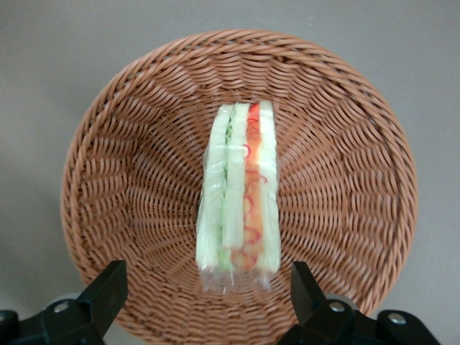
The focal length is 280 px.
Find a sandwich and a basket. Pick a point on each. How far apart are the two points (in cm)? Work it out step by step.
Sandwich: at (238, 202), depth ~ 17.4 cm
Basket: at (129, 173), depth ~ 26.9 cm
Gap in the image plane ~ 10.4 cm
Depth gap = 26.9 - 17.4 = 9.5 cm
Total distance = sqrt(gap in the image plane**2 + depth gap**2) = sqrt(10.4**2 + 9.5**2) = 14.1 cm
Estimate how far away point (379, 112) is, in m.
0.210
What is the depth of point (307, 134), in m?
0.255
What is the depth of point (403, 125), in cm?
26.4
